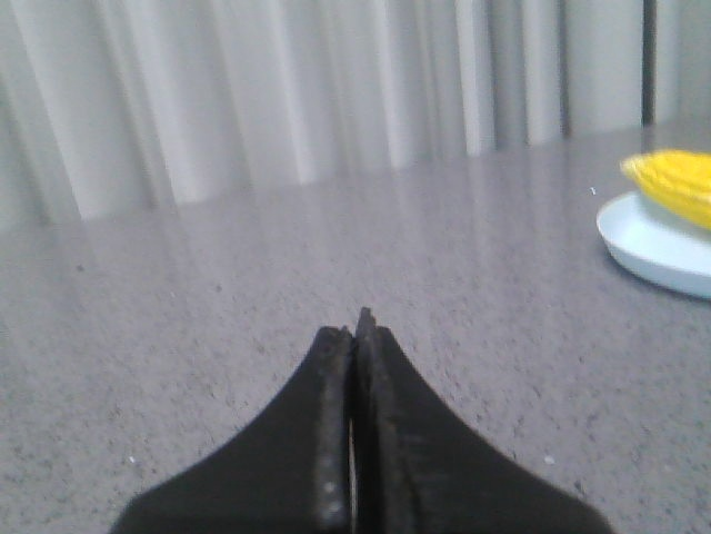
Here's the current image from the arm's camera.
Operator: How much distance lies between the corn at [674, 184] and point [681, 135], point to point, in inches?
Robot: 13.9 in.
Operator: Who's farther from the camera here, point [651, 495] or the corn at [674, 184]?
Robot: The corn at [674, 184].
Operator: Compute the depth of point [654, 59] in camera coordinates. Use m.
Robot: 0.739 m.
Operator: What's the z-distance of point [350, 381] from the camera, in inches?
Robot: 4.1 in.
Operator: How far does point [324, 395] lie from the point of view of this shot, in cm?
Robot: 8.8 cm.
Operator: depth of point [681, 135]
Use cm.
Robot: 68.1 cm.
